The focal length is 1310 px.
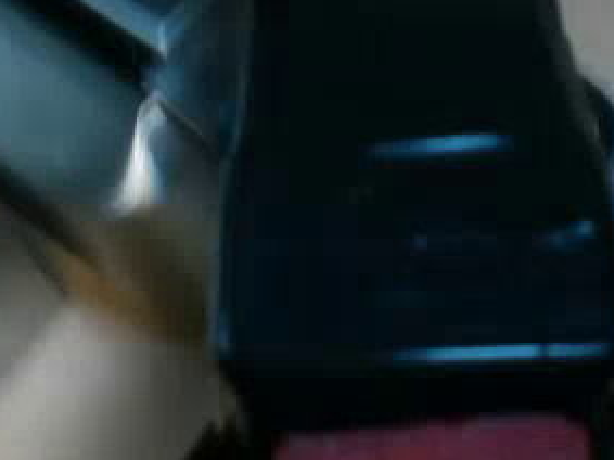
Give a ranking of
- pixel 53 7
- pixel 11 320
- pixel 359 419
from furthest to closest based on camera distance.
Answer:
pixel 11 320 > pixel 53 7 > pixel 359 419

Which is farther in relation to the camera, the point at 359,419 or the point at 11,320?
the point at 11,320

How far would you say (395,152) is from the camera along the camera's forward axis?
0.087 metres

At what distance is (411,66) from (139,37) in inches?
5.49

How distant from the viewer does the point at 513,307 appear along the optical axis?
81 mm

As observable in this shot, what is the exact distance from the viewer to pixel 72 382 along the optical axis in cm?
26.5

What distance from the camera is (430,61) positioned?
9.1 centimetres

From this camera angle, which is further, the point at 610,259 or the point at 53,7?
the point at 53,7

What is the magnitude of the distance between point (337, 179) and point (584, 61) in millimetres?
202

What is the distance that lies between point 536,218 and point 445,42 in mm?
15

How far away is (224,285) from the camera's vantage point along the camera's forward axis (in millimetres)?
83

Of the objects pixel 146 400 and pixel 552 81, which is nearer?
pixel 552 81

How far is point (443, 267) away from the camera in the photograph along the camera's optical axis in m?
0.083

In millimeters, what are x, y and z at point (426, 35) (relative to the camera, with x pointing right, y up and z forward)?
(8, 14, 92)

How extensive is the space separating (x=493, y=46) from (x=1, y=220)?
154 millimetres

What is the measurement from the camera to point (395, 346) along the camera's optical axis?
8.0 cm

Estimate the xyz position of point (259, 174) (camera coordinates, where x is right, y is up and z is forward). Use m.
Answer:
(-0.003, 0.004, 0.086)

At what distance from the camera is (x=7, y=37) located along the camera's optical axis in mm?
230

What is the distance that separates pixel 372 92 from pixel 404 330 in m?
0.018

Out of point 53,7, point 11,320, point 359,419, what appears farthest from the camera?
point 11,320

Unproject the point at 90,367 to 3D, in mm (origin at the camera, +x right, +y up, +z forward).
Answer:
(-43, -27, 266)

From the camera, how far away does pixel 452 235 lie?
0.084 metres
